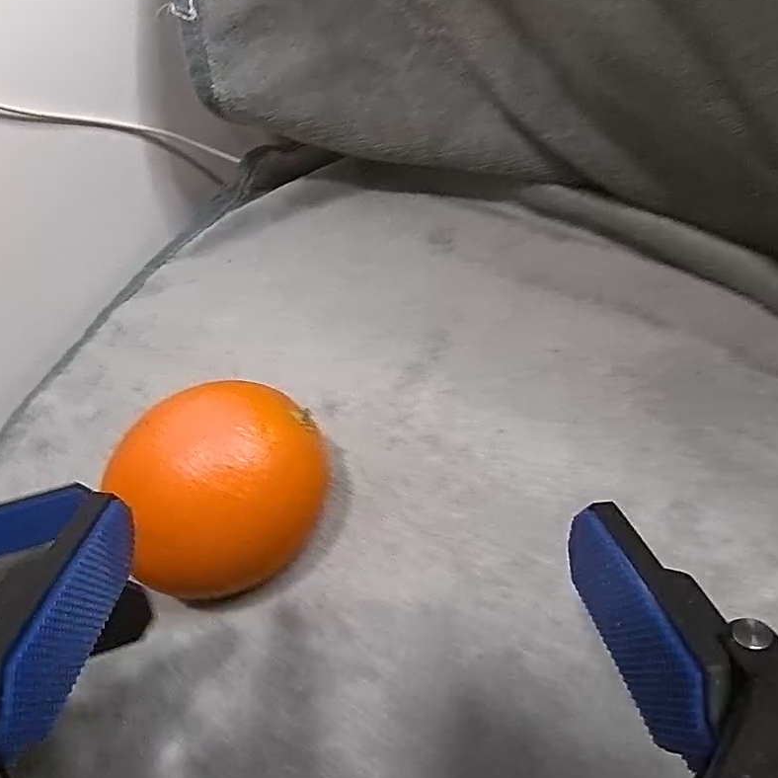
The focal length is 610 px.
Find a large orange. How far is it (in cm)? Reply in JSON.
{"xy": [218, 472], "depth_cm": 16.0}
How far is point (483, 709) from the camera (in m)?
0.14
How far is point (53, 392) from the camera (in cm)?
29.2
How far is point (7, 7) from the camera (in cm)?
22.4
